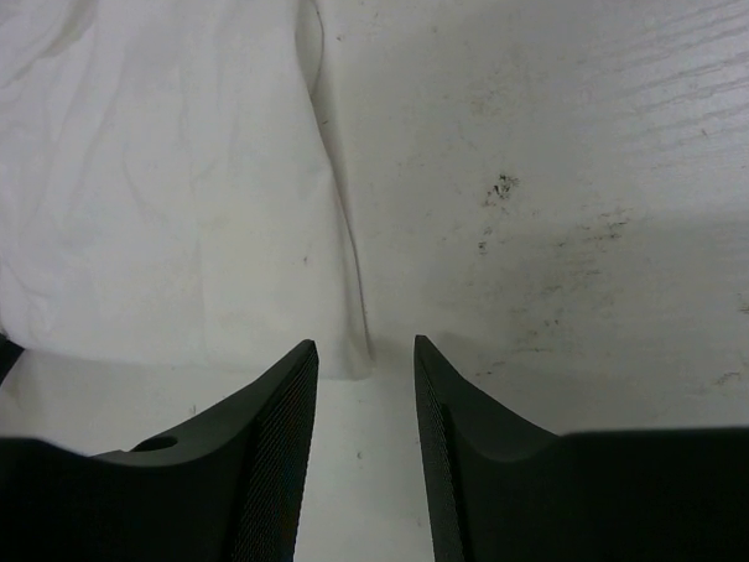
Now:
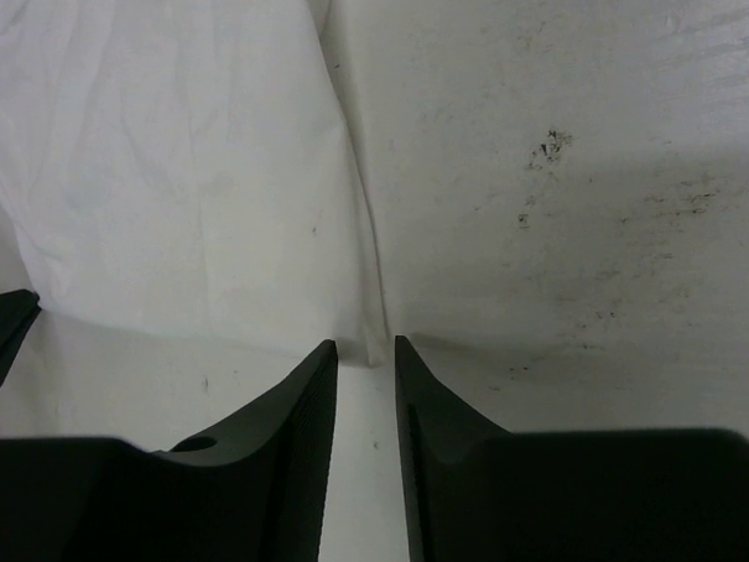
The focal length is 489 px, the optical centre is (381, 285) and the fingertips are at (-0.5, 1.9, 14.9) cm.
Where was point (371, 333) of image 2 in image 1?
[354, 347]
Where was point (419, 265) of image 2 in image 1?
[396, 287]
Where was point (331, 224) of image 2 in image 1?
[320, 254]
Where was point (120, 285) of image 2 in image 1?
[111, 318]
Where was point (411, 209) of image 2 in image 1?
[389, 240]
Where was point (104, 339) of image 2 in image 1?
[89, 374]
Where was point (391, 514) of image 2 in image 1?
[374, 519]
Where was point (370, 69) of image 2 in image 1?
[354, 125]
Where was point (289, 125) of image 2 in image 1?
[283, 171]
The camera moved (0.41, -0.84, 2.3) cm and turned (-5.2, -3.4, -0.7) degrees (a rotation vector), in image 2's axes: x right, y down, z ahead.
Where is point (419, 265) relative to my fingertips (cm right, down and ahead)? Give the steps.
Match in image 1: (396, 287)
Lens distortion: small
With the camera's turn undone = (396, 287) rotated by (5.2, 3.4, 0.7) degrees = (426, 243)
Shift in y = 243 - 265 = -22 px
Pixels from centre = 243 - 285 = -42 px
Depth = (focal length × move down - pixels from centre × move ahead) / shift = (489 × (-0.84) - (-42) × 2.3) / (-22) = (-410.76 - (-96.6)) / (-22) = -314.16 / (-22) = 14.3 cm
Right of the camera = (x - centre x) × depth / focal length = (419 - 381) × 14.3 / 489 = 1.1 cm
Down from the camera = (y - centre y) × depth / focal length = (265 - 285) × 14.3 / 489 = -0.6 cm
From the fingertips = (right, down, depth) - fingertips = (1.1, -0.6, 14.3) - (-0.5, 1.9, 14.9) = (1.6, -2.5, -0.6) cm
Is that point where the fingertips would close? no
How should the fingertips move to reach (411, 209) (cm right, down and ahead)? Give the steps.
Match in image 1: (389, 240)
Lens distortion: small
With the camera's turn undone = (389, 240) rotated by (5.2, 3.4, 0.7) degrees = (419, 195)
Shift in y = 195 - 209 = -14 px
Pixels from centre = 195 - 285 = -90 px
Depth = (focal length × move down - pixels from centre × move ahead) / shift = (489 × (-0.84) - (-90) × 2.3) / (-14) = (-410.76 - (-207)) / (-14) = -203.76 / (-14) = 14.6 cm
Right of the camera = (x - centre x) × depth / focal length = (411 - 381) × 14.6 / 489 = 0.9 cm
Down from the camera = (y - centre y) × depth / focal length = (209 - 285) × 14.6 / 489 = -2.3 cm
From the fingertips = (right, down, depth) - fingertips = (0.9, -2.3, 14.6) - (-0.5, 1.9, 14.9) = (1.4, -4.2, -0.3) cm
Is that point where the fingertips would close? no
